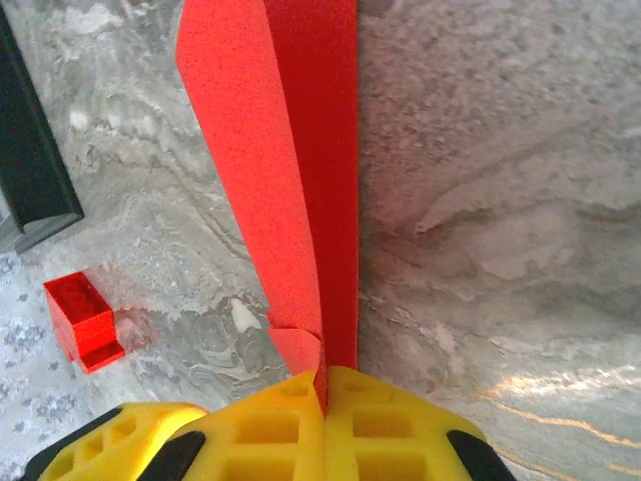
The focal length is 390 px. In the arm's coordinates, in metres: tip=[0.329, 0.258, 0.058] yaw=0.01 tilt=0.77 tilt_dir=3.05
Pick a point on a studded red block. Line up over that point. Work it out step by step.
Studded red block: pixel (81, 315)
Where the gripper would land: (415, 321)
Error right in the image ≈ -0.289 m
Error up in the image ≈ -0.104 m
Image right, in the arm's axes = (cos(yaw), sin(yaw)) = (cos(0.01), sin(0.01)) = (1.000, 0.010)
Image up, in the arm's axes = (-sin(yaw), cos(yaw)) = (-0.010, 1.000)
Move = error right × image right + error up × image up = -0.289 × (1.000, 0.010) + (-0.104) × (-0.010, 1.000) = (-0.288, -0.107) m
Target = tip + move = (0.329, 0.258) + (-0.288, -0.107) = (0.041, 0.151) m
Distance to move = √((-0.288)² + (-0.107)²) = 0.307 m
Already lined up (within 0.02 m)? 0.307 ≥ 0.02, so no
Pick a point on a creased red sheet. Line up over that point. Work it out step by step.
Creased red sheet: pixel (267, 65)
Where the gripper would land: (415, 321)
Error right in the image ≈ -0.052 m
Error up in the image ≈ 0.075 m
Image right, in the arm's axes = (cos(yaw), sin(yaw)) = (cos(0.01), sin(0.01)) = (1.000, 0.010)
Image up, in the arm's axes = (-sin(yaw), cos(yaw)) = (-0.010, 1.000)
Move = error right × image right + error up × image up = -0.052 × (1.000, 0.010) + 0.075 × (-0.010, 1.000) = (-0.053, 0.074) m
Target = tip + move = (0.329, 0.258) + (-0.053, 0.074) = (0.276, 0.332) m
Distance to move = √((-0.053)² + 0.074²) = 0.091 m
Already lined up (within 0.02 m)? 0.091 ≥ 0.02, so no
